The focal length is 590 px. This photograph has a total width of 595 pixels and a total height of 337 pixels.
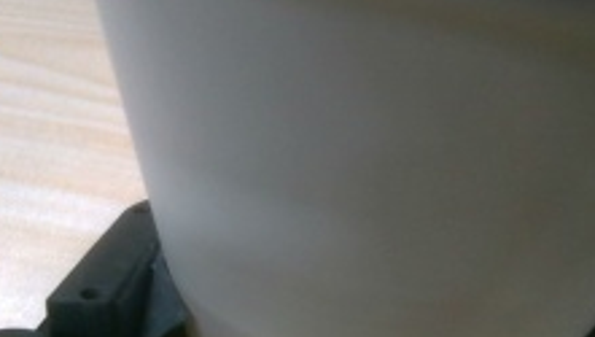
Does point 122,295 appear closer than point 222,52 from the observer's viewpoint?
No

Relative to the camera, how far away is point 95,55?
0.181 m

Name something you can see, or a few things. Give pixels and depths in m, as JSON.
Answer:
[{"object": "cup", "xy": [418, 179], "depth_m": 0.039}]

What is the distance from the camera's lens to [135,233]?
0.268ft

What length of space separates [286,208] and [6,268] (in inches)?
4.32

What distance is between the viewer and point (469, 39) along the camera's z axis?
33 millimetres

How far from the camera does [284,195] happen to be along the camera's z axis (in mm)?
44

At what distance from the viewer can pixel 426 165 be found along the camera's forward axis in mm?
39

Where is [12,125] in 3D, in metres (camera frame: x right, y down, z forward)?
(-0.077, -0.012, 0.161)

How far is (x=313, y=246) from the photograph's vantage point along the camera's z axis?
4.7 centimetres

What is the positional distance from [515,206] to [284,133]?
17 millimetres

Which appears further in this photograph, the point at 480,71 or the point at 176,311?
the point at 176,311

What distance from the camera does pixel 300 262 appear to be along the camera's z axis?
0.159 feet

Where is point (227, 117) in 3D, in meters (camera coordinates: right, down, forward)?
(-0.005, -0.004, 0.042)

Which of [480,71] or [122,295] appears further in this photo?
[122,295]

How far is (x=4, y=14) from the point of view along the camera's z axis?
0.195 metres

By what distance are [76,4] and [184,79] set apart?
0.176 meters
